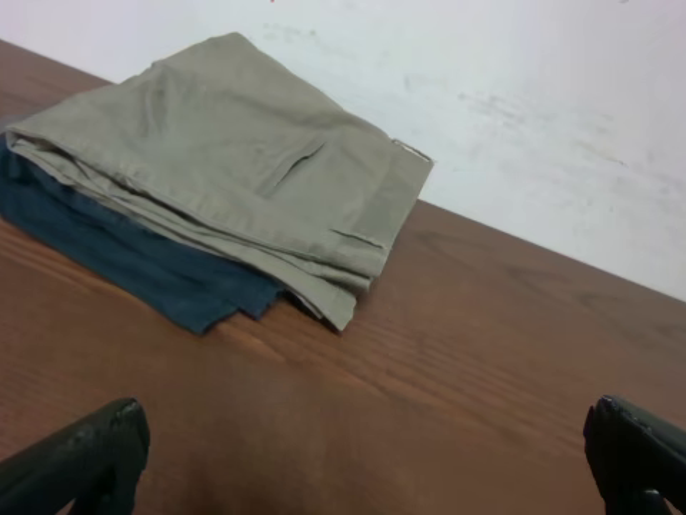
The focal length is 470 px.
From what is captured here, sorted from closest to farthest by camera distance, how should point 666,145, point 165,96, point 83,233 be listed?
point 83,233, point 165,96, point 666,145

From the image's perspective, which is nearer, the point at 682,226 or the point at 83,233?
the point at 83,233

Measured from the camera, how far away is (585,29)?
0.466 metres

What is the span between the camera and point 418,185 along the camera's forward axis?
446mm

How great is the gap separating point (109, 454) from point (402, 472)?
0.221 meters

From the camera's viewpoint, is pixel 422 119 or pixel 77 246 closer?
pixel 77 246

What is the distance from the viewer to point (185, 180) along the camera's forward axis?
12.92 inches

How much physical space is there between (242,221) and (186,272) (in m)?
0.052

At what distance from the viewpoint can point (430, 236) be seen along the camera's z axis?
1.708 ft

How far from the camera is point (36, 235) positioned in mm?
326

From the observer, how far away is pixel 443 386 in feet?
1.106

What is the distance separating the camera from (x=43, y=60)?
57.4 cm

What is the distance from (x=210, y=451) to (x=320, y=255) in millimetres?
146

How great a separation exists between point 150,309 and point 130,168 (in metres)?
0.096

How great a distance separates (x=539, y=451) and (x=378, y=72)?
413mm

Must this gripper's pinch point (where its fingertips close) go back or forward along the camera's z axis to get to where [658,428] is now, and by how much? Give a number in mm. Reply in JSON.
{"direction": "back", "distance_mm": 20}

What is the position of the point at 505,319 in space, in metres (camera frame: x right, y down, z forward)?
(0.154, 0.059, 0.433)

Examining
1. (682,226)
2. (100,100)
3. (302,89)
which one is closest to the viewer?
(100,100)

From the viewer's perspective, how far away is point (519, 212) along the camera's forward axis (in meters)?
0.579

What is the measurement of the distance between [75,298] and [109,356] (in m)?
0.053

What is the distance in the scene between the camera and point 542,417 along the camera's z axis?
1.126ft

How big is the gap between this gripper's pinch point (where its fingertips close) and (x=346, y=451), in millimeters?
193

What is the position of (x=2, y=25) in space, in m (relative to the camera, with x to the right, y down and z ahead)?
(-0.404, -0.276, 0.571)

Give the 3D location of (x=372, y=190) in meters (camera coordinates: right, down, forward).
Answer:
(0.027, -0.060, 0.422)

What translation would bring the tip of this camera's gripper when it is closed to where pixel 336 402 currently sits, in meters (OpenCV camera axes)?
(-0.008, 0.059, 0.202)

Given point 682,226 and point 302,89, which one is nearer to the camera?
point 302,89

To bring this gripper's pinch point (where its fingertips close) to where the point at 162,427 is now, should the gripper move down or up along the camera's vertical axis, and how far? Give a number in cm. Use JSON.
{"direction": "down", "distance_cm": 5.5}
